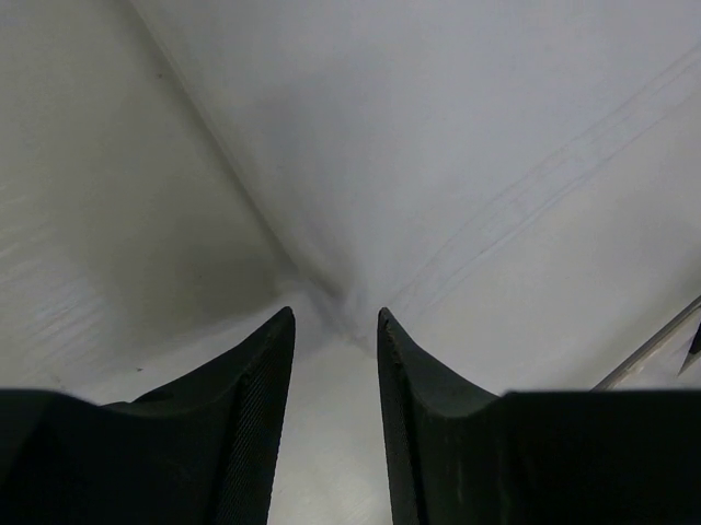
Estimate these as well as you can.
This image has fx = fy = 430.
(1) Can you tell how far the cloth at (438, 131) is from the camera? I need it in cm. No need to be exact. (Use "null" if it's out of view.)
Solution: 16
